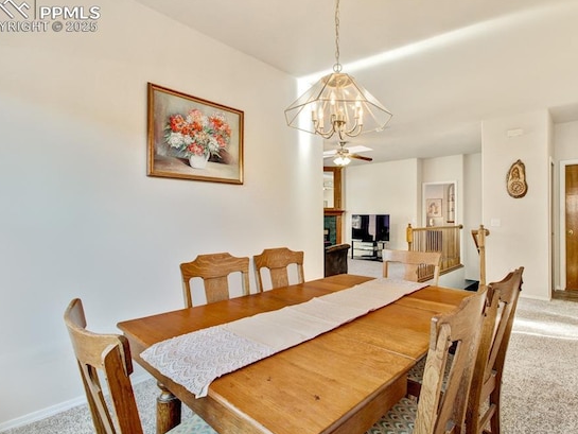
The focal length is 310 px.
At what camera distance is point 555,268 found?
4789 millimetres

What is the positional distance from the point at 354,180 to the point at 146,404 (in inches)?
317

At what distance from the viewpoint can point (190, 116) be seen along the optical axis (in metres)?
2.52

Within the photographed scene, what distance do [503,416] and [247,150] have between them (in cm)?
276

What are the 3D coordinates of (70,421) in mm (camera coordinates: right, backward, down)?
(-1264, -1880, 1189)

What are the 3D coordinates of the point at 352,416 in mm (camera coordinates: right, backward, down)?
(162, -776, 504)

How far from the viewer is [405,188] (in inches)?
315

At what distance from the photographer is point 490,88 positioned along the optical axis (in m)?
3.52

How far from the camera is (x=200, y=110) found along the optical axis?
102 inches

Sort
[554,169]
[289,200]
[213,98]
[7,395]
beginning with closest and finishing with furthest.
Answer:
[7,395], [213,98], [289,200], [554,169]

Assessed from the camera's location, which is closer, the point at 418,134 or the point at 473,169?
the point at 418,134

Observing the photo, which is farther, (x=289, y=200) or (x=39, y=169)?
(x=289, y=200)

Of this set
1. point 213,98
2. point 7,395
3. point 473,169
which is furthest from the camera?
point 473,169

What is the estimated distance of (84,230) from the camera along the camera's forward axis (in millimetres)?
2058

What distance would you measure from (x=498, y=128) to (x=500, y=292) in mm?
4501

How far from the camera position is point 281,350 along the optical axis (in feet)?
3.57

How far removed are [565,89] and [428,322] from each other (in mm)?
3909

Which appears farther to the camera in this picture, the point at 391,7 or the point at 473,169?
the point at 473,169

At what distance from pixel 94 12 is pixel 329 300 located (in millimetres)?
2376

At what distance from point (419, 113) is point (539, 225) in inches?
90.7

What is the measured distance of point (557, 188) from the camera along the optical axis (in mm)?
4759

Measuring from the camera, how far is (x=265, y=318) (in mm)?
1419

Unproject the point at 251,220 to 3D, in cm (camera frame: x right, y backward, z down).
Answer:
(-35, -300, 3)
